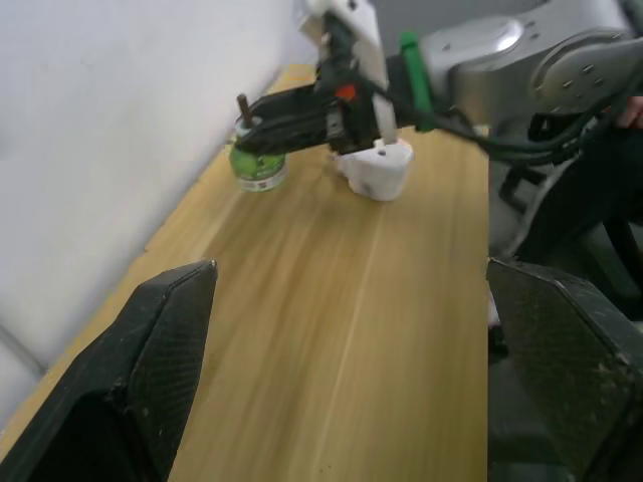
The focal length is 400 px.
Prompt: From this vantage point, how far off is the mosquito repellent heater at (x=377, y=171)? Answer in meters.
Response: 0.354 m

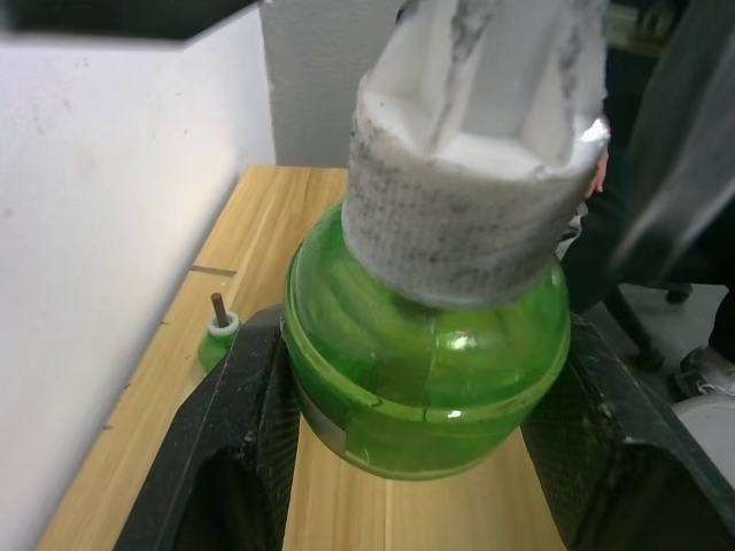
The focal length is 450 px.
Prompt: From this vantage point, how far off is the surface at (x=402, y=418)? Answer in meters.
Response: 0.058 m

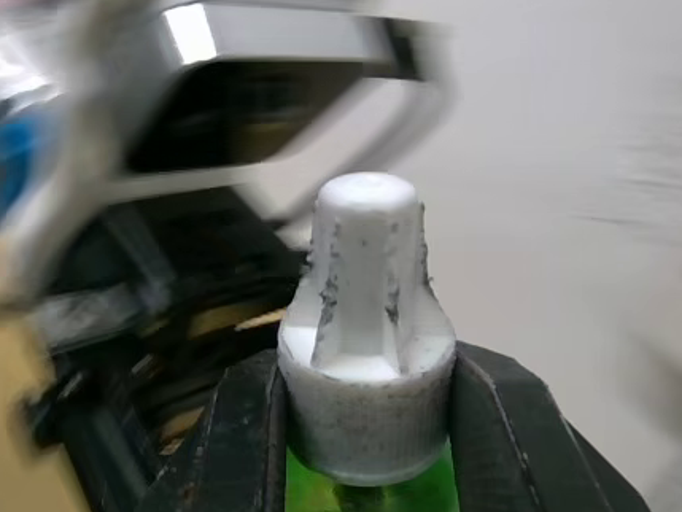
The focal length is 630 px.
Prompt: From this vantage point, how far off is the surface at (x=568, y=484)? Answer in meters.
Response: 0.064 m

